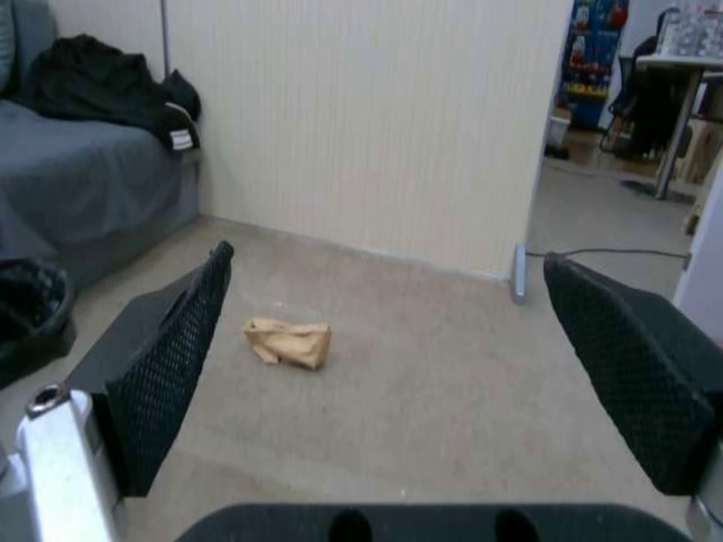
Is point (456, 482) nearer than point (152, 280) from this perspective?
Yes

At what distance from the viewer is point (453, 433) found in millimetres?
731

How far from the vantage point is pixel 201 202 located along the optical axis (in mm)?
1460

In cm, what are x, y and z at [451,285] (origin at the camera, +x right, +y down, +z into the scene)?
(29.6, 3.3, 123.4)

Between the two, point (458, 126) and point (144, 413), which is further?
point (458, 126)

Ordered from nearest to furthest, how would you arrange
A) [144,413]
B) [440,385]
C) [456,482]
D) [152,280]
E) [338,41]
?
[144,413]
[456,482]
[440,385]
[152,280]
[338,41]

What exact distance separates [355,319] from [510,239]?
0.615 metres

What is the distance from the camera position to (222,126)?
135.9 cm

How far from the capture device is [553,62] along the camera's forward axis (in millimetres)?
1111

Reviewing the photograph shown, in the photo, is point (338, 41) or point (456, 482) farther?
point (338, 41)

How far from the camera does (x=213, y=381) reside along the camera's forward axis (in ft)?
2.537

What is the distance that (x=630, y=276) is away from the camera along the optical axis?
1460mm

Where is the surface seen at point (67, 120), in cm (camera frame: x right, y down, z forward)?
(-87.1, -33.7, 108.3)

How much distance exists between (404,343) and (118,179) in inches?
32.78

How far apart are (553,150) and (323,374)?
12.156ft

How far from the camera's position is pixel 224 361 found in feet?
2.703

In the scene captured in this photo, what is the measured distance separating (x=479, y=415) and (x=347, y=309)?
426mm

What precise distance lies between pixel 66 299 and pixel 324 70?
978mm

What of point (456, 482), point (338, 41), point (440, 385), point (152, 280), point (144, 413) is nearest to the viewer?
point (144, 413)

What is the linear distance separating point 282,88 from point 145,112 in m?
0.438

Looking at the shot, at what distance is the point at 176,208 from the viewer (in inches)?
51.61

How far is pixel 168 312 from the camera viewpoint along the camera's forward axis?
0.082 meters

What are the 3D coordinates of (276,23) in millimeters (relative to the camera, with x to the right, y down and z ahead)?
(-286, -623, 1228)
